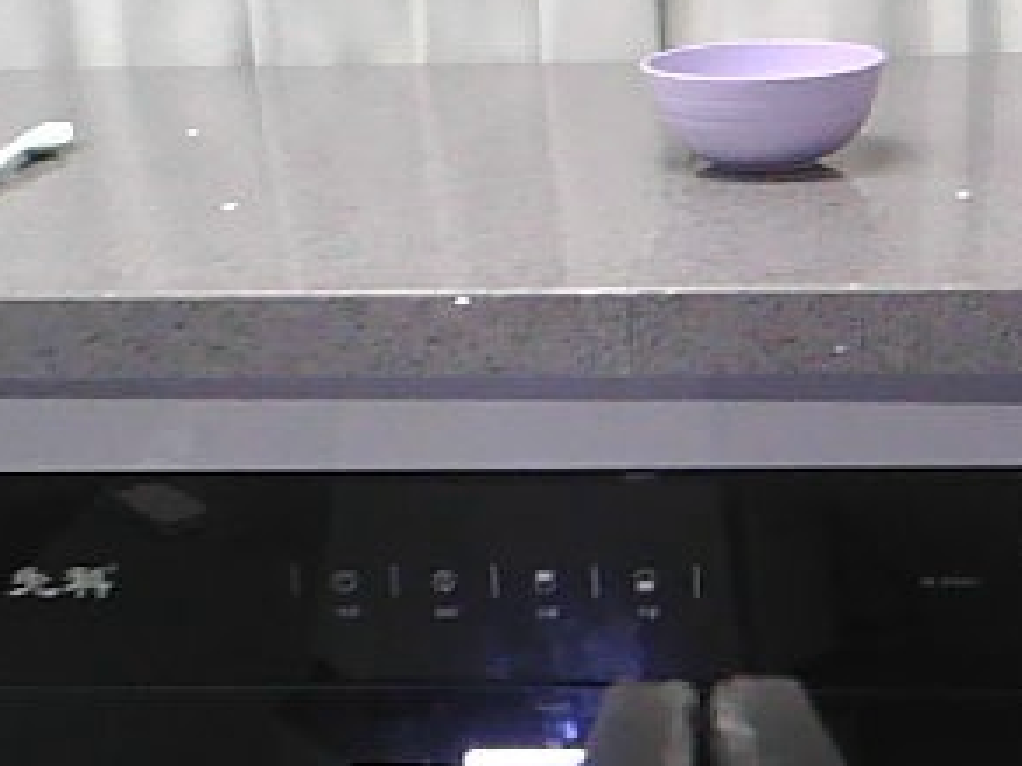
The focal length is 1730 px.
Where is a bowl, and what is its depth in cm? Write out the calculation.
Pixel: (761, 106)
Edge pixels: (656, 104), (873, 104)
Apparent size = 873 - 656 = 217 px
Actual size: about 11.7 cm
Depth = focal length * actual size / apparent size = 1730 * 11.7 / 217 = 93.3 cm
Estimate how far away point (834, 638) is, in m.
0.789
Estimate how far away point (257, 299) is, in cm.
74.5
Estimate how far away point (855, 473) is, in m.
0.762
